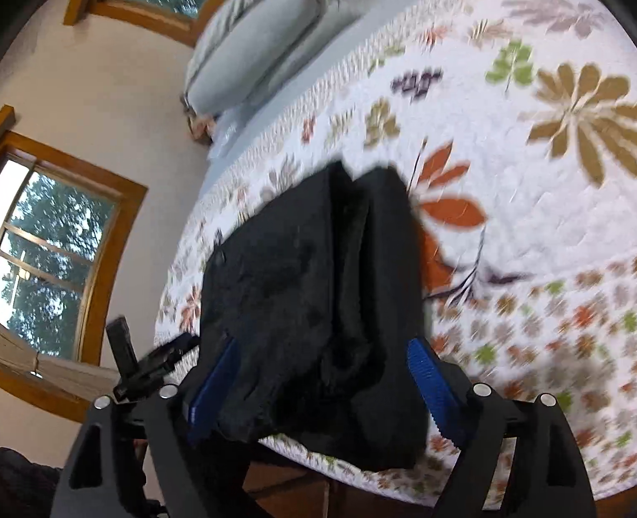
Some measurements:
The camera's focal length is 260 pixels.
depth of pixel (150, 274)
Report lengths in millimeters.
1460 millimetres.
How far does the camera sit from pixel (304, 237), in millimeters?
175 millimetres.
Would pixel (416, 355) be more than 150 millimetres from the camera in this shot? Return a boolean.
False
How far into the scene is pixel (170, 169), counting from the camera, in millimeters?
1715 millimetres.
